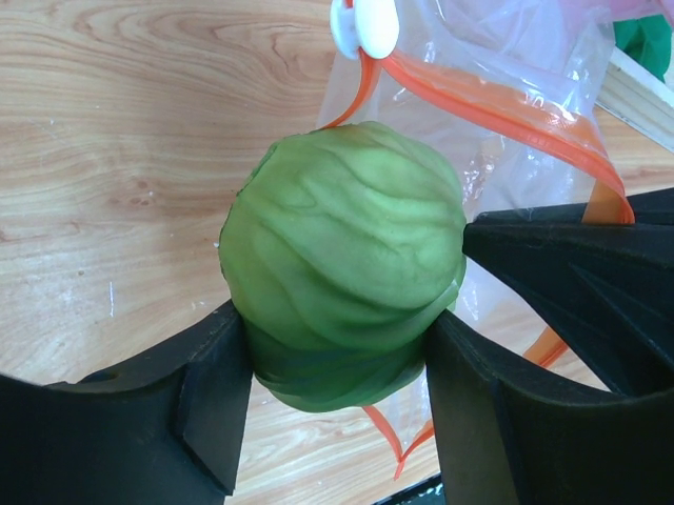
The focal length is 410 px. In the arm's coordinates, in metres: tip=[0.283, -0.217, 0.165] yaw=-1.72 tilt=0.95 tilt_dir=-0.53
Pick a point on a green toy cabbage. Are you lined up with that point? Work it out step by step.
Green toy cabbage: pixel (342, 262)
Going straight down, the gripper lands at: (341, 307)
Offset right in the image ≈ -0.020 m
Offset up in the image ≈ 0.017 m
Image right, in the arm's axes = (cos(yaw), sin(yaw)) = (cos(-1.72), sin(-1.72)) = (-0.149, -0.989)
Image up, in the arm's axes = (-sin(yaw), cos(yaw)) = (0.989, -0.149)
Move = offset right × image right + offset up × image up = -0.020 × (-0.149, -0.989) + 0.017 × (0.989, -0.149) = (0.020, 0.017) m
Target = tip + move = (0.283, -0.217) + (0.020, 0.017) = (0.303, -0.200) m
Length of the move = √(0.020² + 0.017²) = 0.026 m
Lined up (within 0.02 m)? 0.026 ≥ 0.02, so no
